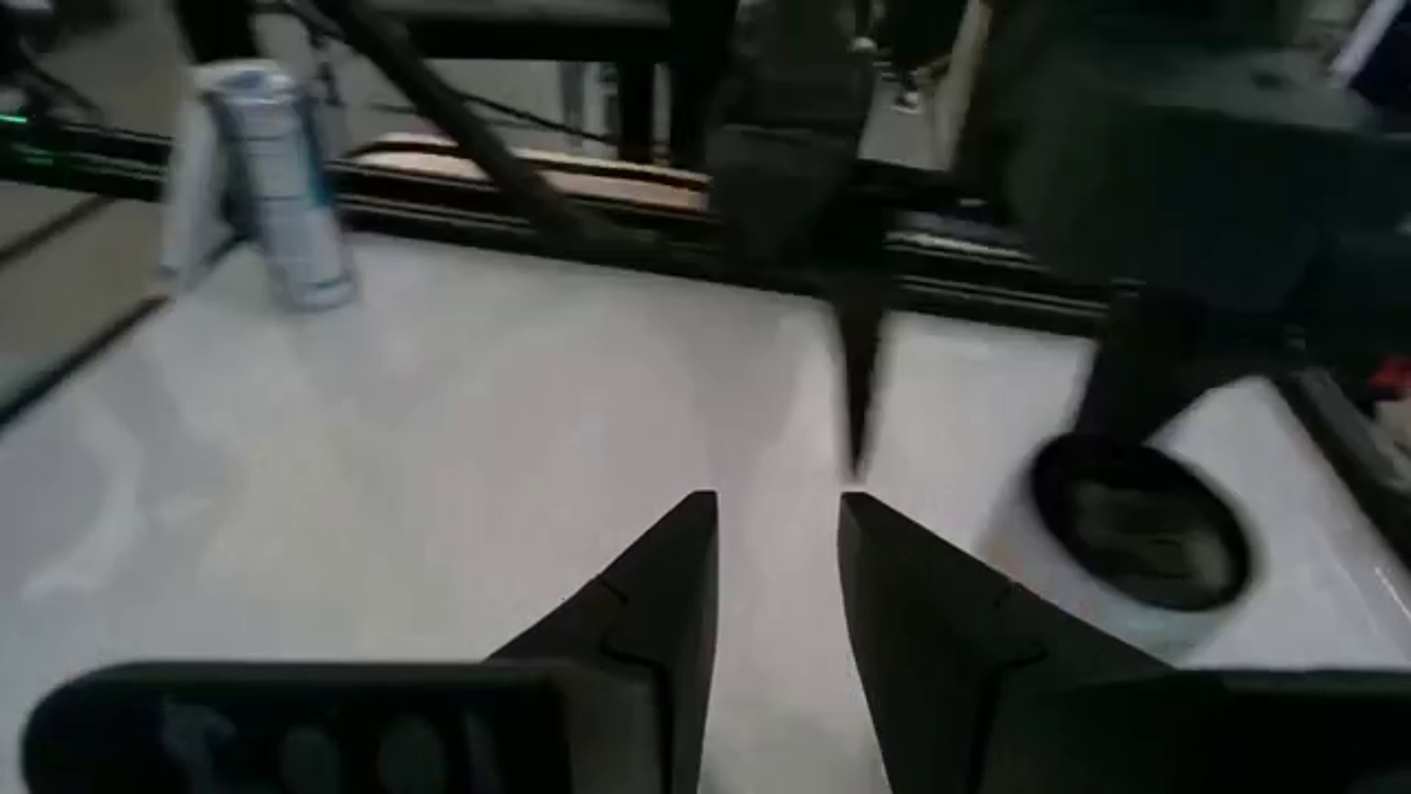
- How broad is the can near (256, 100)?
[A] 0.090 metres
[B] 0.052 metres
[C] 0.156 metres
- [B] 0.052 metres
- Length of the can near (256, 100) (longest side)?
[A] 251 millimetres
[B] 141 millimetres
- [B] 141 millimetres
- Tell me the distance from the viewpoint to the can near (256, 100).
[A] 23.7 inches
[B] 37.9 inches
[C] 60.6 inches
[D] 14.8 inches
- [D] 14.8 inches
